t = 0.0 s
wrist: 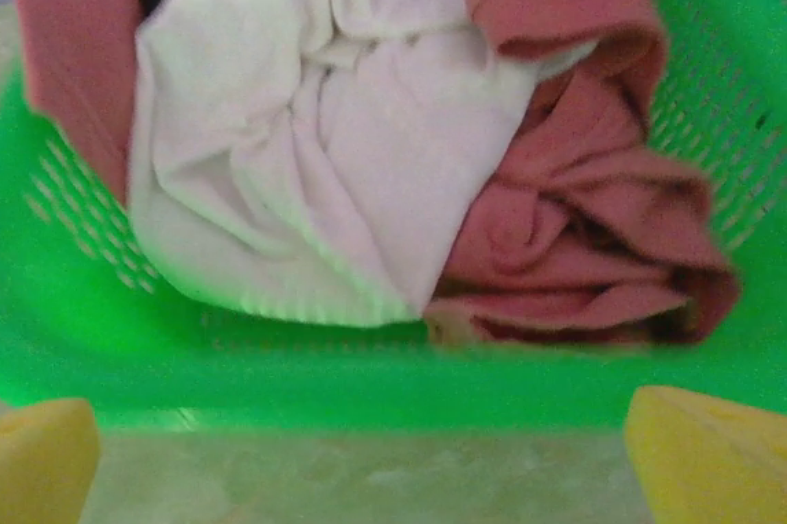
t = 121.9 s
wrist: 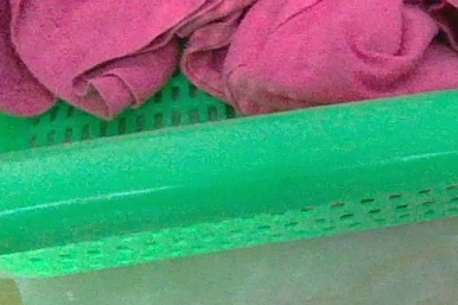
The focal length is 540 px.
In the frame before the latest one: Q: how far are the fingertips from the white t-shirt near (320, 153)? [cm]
13.8 centimeters
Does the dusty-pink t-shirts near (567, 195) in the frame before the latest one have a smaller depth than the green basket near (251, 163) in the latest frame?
no
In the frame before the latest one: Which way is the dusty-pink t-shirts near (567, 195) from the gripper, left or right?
right
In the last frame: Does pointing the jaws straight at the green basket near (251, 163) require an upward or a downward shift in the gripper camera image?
up
